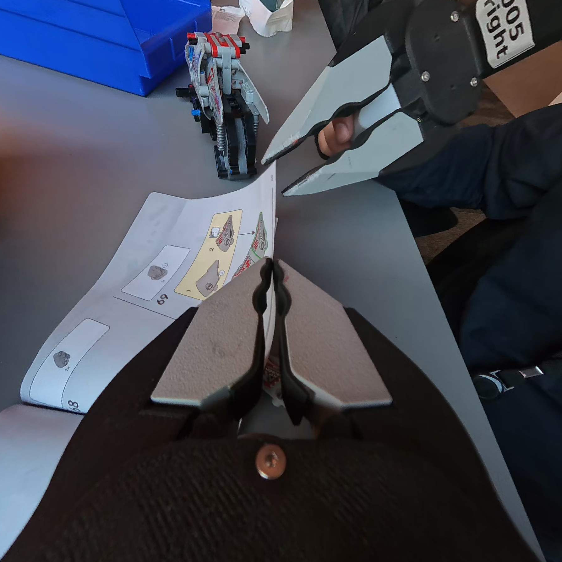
What's the z-distance of the grey table at 53,162 from the camera? 0.245 metres
What's the distance from my viewpoint to the blue bin at 86,32? 0.273 metres
Could you estimate how far the open instruction booklet at 167,276 is from the camera? 0.197 metres
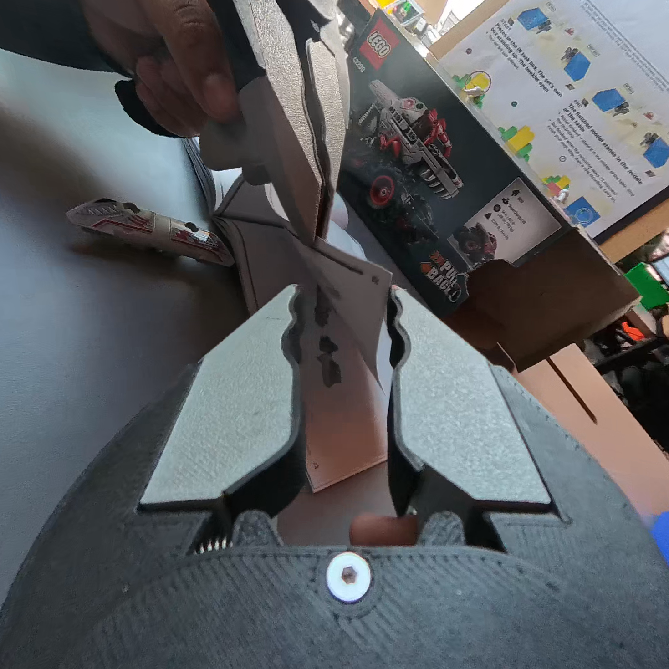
What's the z-distance of the stickered lego panel at 146,223 from the camera? 0.202 metres
What's the distance from my viewpoint to the dark set box at 421,162? 0.336 metres
Could you estimate how far the spot at pixel 559,329 is from the camera? 0.372 metres
